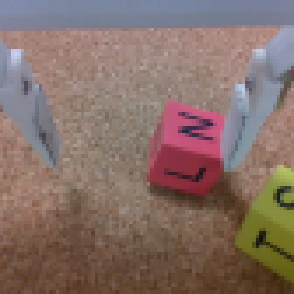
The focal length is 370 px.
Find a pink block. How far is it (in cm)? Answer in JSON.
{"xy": [187, 152], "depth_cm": 17.9}
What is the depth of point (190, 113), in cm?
19.5
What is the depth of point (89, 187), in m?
0.205
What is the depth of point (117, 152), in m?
0.225
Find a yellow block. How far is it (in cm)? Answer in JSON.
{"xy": [264, 232], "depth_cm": 16.8}
